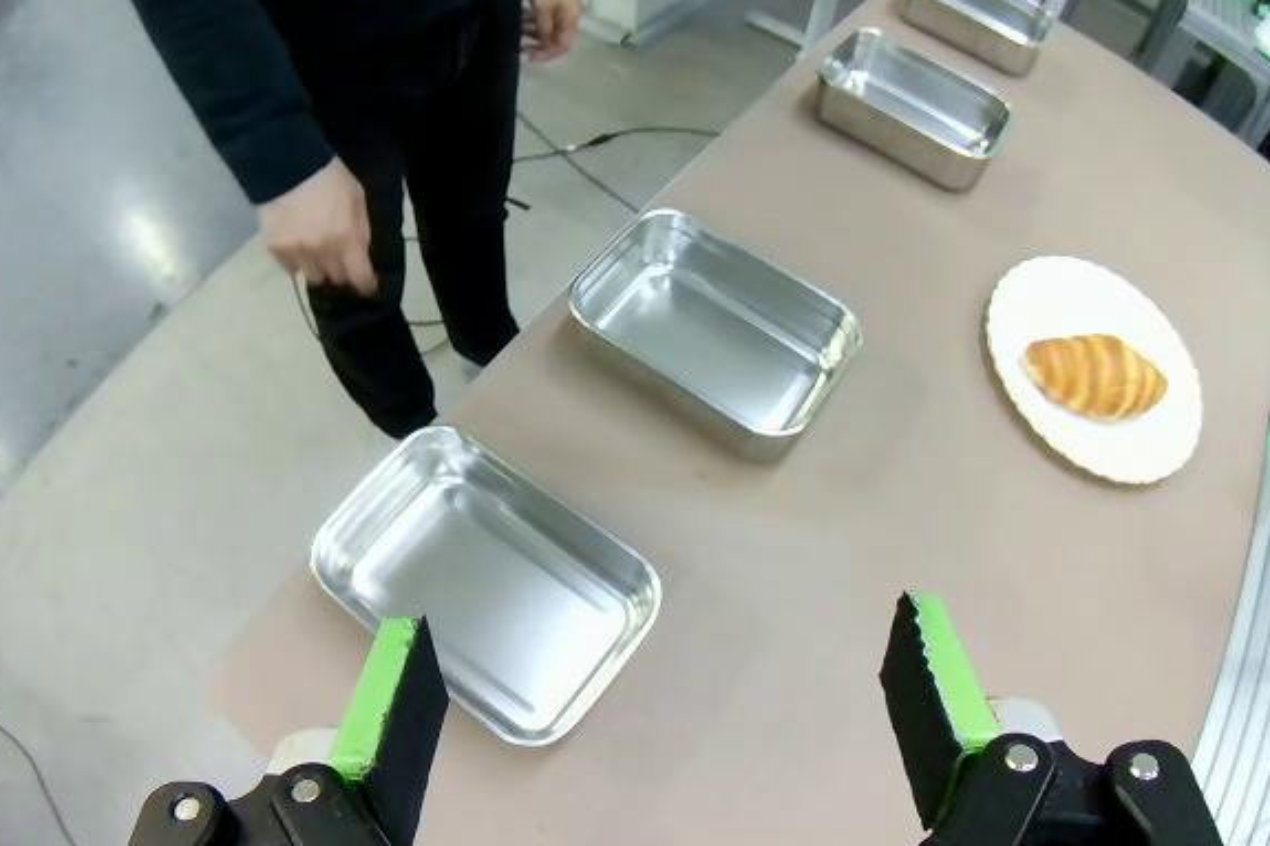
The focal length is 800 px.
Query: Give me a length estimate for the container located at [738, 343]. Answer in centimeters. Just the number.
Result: 19
